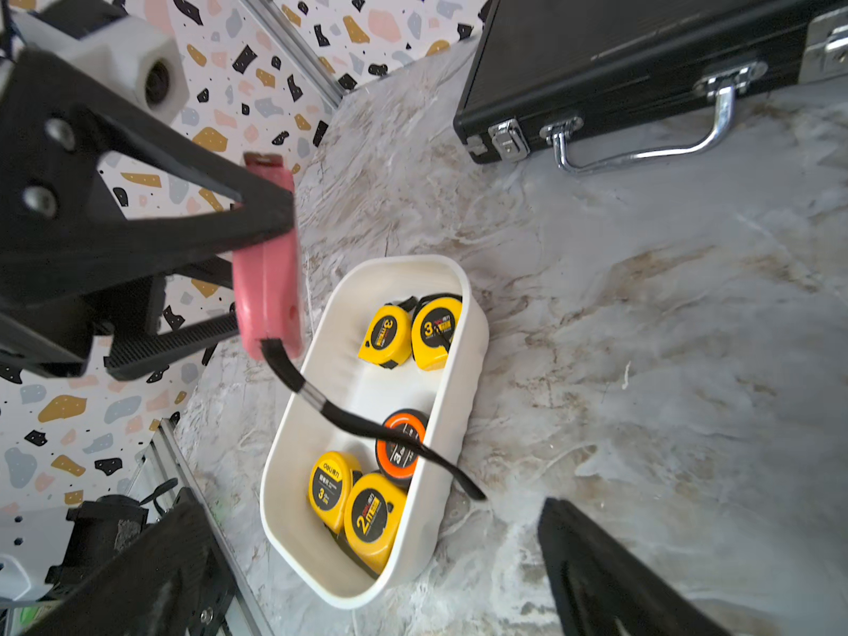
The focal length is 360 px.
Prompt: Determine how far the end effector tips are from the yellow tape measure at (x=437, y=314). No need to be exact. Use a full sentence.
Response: The yellow tape measure at (x=437, y=314) is located 231 mm from the end effector's fingertips.

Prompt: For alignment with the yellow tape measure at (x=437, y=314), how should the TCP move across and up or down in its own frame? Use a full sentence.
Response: The alignment correction needed for the yellow tape measure at (x=437, y=314) in the gripper's own frame is 52 mm to the right and 51 mm down.

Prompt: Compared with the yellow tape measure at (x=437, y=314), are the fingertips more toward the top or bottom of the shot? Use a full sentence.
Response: The fingertips are closer to the bottom edge than the yellow tape measure at (x=437, y=314).

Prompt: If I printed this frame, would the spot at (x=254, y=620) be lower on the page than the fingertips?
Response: Yes.

